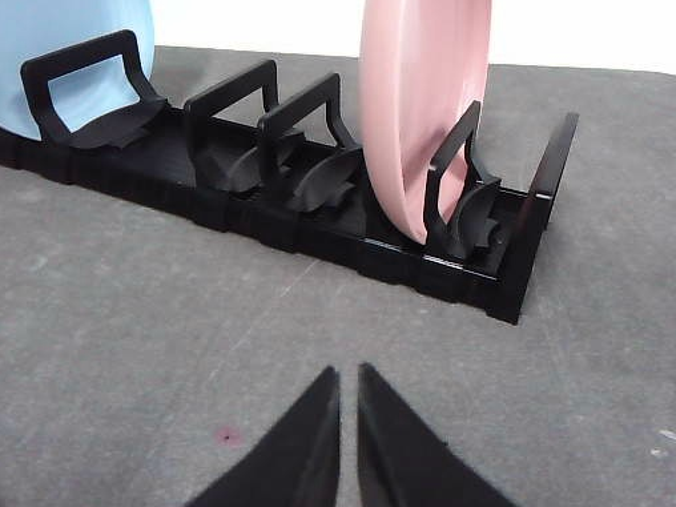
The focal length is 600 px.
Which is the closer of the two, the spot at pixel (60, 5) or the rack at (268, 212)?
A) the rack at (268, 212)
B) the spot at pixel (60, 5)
A
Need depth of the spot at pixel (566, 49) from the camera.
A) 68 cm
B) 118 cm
A
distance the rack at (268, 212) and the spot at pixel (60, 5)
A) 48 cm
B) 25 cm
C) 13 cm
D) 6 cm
B
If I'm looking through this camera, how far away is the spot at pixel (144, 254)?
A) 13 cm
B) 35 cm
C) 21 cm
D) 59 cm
B
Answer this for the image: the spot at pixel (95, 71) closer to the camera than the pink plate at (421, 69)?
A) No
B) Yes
A
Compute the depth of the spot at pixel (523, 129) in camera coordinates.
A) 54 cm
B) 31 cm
A
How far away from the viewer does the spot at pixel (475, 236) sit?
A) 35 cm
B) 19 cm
A
